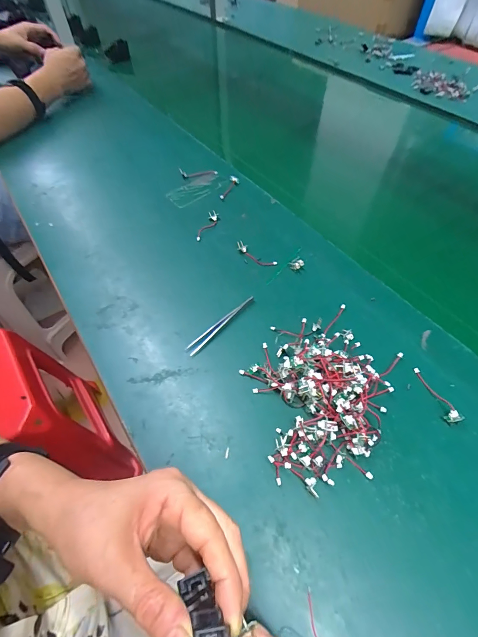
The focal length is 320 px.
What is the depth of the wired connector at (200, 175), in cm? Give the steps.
Edges: (179, 173), (217, 174)
Real span ≈ 6.4 cm
Span in pixels = √((217 - 179)² + (174 - 173)²) = 38 px
Distance from the camera = focal length · real span / span in pixels = 320 · 6.4 / 38 = 53.9 cm
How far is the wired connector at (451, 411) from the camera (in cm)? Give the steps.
Edges: (413, 369), (461, 421)
Real span ≈ 7.2 cm
Span in pixels = √((461 - 413)² + (421 - 369)²) = 71 px
Distance from the camera = focal length · real span / span in pixels = 320 · 7.2 / 71 = 32.5 cm
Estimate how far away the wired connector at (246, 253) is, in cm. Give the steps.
Edges: (236, 242), (276, 266)
Real span ≈ 6.2 cm
Span in pixels = √((276 - 236)² + (266 - 242)²) = 47 px
Distance from the camera = focal length · real span / span in pixels = 320 · 6.2 / 47 = 42.2 cm
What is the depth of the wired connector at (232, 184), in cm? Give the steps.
Edges: (236, 177), (222, 201)
Real span ≈ 4.5 cm
Span in pixels = √((236 - 222)² + (201 - 177)²) = 28 px
Distance from the camera = focal length · real span / span in pixels = 320 · 4.5 / 28 = 51.4 cm
